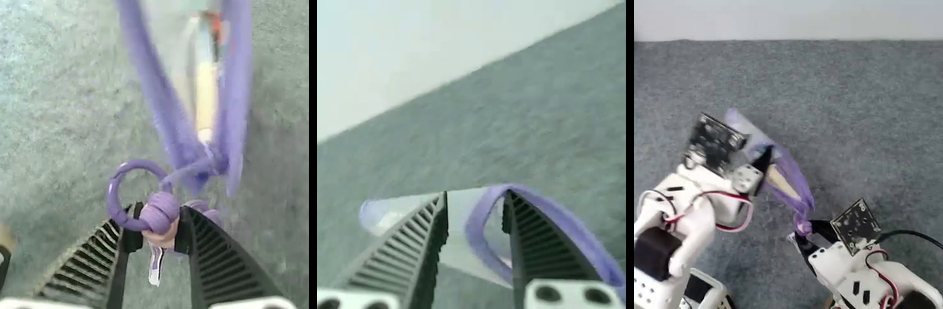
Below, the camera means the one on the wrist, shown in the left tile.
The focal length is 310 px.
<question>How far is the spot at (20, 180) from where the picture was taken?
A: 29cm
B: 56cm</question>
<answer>A</answer>
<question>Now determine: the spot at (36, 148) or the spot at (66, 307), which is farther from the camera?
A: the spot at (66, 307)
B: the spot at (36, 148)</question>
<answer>B</answer>
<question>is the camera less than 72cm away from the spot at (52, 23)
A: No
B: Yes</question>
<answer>B</answer>
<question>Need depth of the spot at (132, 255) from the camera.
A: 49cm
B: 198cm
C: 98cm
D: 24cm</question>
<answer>D</answer>
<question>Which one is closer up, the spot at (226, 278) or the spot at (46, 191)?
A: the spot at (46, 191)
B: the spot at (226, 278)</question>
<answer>B</answer>
